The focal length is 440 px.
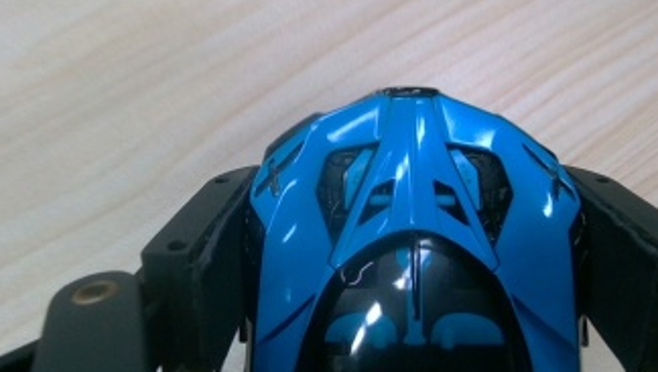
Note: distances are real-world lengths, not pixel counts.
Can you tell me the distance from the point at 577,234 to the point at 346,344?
4.4 centimetres

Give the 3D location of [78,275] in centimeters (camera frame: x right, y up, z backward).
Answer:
(-7.1, -2.5, -13.2)

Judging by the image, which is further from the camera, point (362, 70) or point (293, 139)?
point (362, 70)

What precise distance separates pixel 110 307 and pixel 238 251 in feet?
0.077

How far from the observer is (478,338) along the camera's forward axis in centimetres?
6.7

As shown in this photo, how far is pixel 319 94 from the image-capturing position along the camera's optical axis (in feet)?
0.483

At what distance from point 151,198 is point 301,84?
0.194 ft

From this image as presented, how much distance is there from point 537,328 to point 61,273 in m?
0.126

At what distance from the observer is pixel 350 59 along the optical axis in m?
0.151

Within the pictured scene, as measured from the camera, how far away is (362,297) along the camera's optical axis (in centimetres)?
7.0

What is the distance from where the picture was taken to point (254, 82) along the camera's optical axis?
5.88 inches

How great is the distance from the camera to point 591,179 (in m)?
0.083

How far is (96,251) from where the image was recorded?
134 millimetres

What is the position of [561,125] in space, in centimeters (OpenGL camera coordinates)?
(7.8, 2.0, -14.1)

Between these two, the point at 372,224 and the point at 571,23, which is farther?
the point at 571,23

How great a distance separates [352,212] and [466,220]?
19 millimetres

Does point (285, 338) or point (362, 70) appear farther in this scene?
point (362, 70)

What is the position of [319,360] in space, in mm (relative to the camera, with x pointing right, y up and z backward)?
(-1, -28, -71)

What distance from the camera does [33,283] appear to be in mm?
132

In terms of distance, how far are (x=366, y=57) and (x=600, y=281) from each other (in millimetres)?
103

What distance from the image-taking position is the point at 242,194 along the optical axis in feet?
0.284
